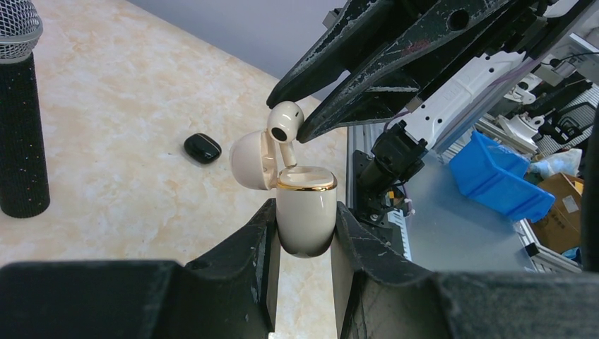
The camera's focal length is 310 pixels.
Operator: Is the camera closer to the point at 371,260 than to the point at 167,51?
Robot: yes
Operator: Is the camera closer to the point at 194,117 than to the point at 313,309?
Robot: no
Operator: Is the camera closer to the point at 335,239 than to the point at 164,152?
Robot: yes
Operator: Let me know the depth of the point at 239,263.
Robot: about 7.5 cm
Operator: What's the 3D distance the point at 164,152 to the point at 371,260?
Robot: about 43.6 cm
